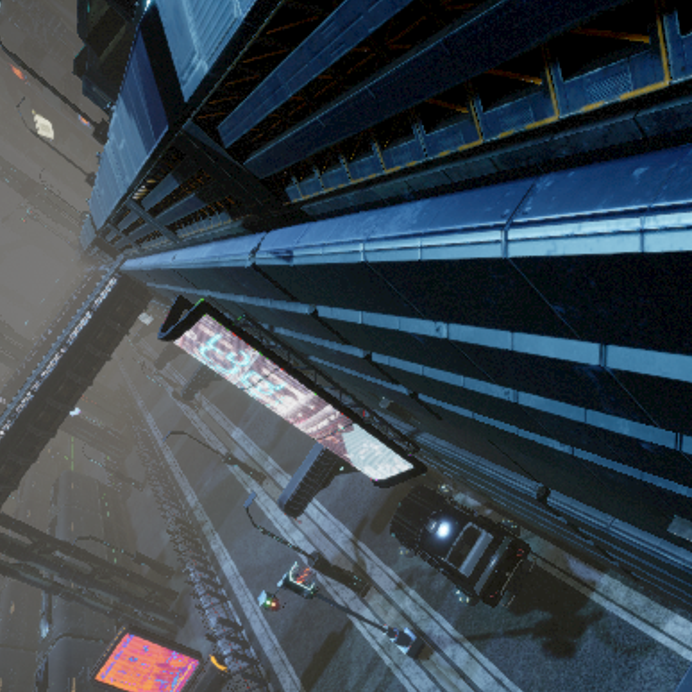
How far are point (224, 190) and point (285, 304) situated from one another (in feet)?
6.41

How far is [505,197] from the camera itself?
3.01m

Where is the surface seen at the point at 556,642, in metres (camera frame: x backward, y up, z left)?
(-13.37, -7.30, -5.17)

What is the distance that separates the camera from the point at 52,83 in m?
44.9

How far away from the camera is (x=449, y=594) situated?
54.4 ft

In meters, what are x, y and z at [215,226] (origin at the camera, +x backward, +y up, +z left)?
(-8.21, 1.63, 1.83)

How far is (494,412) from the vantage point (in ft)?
18.9

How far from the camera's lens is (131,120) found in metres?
7.83

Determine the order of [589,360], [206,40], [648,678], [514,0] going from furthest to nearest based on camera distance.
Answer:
[648,678]
[206,40]
[589,360]
[514,0]

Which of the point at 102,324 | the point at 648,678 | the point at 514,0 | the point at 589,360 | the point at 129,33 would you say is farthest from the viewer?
the point at 102,324

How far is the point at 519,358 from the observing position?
13.0 feet

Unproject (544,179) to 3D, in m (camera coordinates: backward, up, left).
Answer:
(-2.83, 0.77, -0.94)

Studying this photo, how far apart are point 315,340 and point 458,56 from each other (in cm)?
663

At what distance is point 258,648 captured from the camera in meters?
21.6

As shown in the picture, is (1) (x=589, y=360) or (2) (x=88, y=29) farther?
(2) (x=88, y=29)

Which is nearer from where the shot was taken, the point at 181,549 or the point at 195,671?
the point at 195,671

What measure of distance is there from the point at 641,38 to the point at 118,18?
47.1 ft

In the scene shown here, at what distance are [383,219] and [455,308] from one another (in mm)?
834

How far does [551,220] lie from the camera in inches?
101

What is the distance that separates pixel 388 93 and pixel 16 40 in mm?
49325

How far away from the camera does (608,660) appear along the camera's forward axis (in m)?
12.3

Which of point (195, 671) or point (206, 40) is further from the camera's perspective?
point (195, 671)

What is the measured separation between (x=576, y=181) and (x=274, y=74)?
2126 mm
